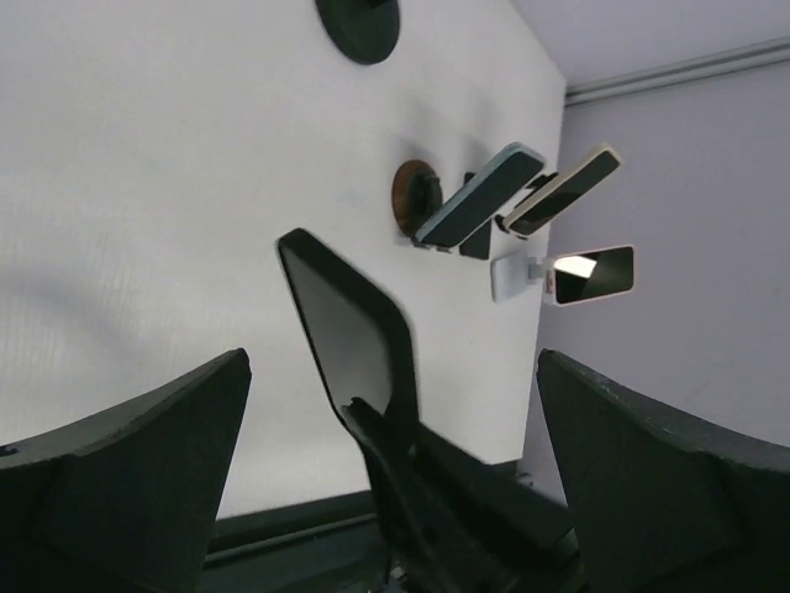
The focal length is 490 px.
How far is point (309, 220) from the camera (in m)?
0.45
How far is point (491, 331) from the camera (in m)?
0.73
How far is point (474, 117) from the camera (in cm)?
66.3
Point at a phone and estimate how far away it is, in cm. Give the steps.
Location: (541, 206)
Edges: (509, 231), (614, 151)
Size in pixels = √((614 − 509)² + (231 − 151)²) = 132 px
Physical size ≈ 15.0 cm
Distance = focal length × physical size / size in pixels = 490 × 15.0 / 132 = 55.7 cm
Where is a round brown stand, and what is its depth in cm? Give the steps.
Location: (415, 185)
Edges: (394, 214), (434, 172)
Size in pixels = √((434 − 394)² + (214 − 172)²) = 58 px
Physical size ≈ 6.9 cm
Distance = focal length × physical size / size in pixels = 490 × 6.9 / 58 = 58.3 cm
